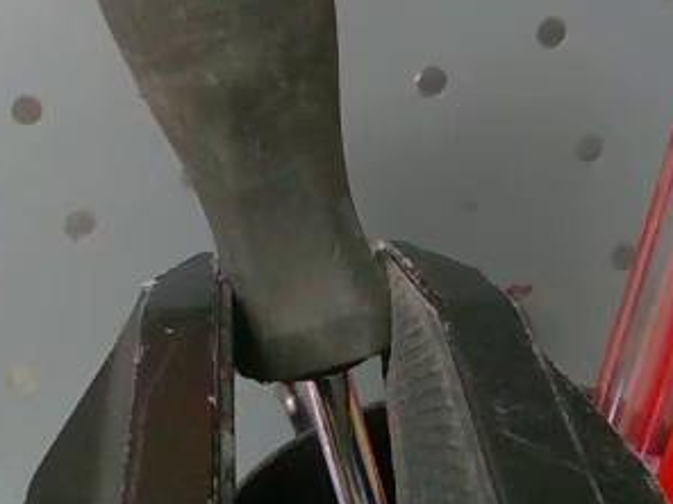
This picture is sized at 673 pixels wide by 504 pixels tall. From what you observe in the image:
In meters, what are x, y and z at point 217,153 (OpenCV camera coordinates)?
(-0.012, -0.010, 0.085)

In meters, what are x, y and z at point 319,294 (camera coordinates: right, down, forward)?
(-0.002, 0.004, 0.093)

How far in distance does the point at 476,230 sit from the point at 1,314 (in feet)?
0.372

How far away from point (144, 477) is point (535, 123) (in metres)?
0.163

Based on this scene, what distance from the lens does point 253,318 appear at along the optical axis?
9.4cm

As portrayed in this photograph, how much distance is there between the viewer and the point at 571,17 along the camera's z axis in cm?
20.5

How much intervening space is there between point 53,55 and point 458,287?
0.134m

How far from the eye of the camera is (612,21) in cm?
20.6

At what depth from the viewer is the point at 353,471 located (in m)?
0.105

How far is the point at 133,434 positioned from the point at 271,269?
0.027 meters

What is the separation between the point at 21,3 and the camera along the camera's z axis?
186mm

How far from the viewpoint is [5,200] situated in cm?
19.8

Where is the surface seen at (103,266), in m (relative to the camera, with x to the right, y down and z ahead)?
(-0.055, 0.003, 0.206)

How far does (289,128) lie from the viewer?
0.280ft

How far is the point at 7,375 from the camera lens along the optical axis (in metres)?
0.209

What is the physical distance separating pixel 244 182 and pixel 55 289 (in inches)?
5.21

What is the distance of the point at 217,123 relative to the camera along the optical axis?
0.084 meters
